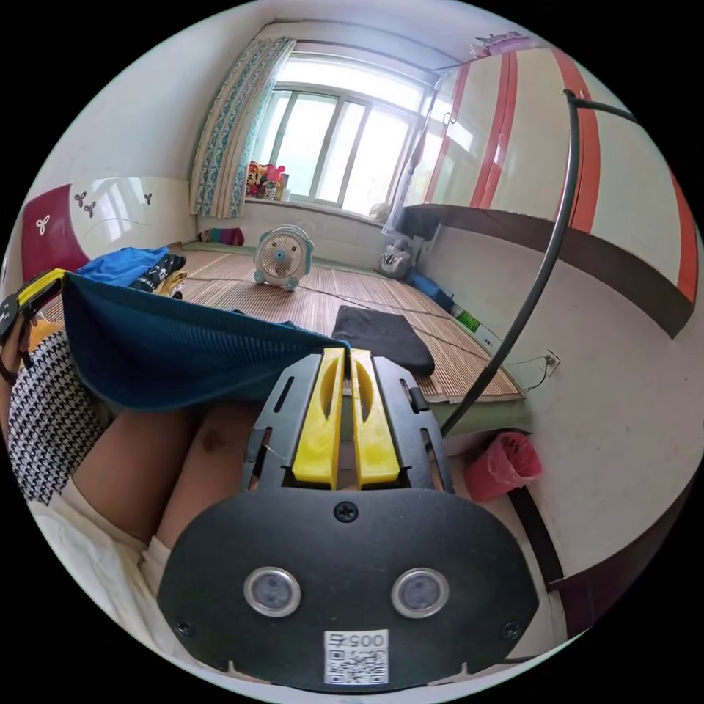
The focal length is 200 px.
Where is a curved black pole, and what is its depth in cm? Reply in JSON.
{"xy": [485, 378], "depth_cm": 35.9}
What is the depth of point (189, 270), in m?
0.948
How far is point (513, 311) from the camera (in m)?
1.043
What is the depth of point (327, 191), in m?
1.761
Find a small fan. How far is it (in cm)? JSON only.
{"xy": [282, 257], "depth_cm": 92.3}
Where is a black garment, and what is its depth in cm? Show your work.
Location: (389, 336)
Endpoints: (338, 314), (431, 356)
Size in the image = sqrt((431 - 338)^2 + (356 - 314)^2) = 102 px
Physical size: about 37.9 cm
Distance from the camera = focal length * physical size / size in the image = 200 * 37.9 / 102 = 74.3 cm
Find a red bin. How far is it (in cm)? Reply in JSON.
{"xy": [497, 473], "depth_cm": 70.6}
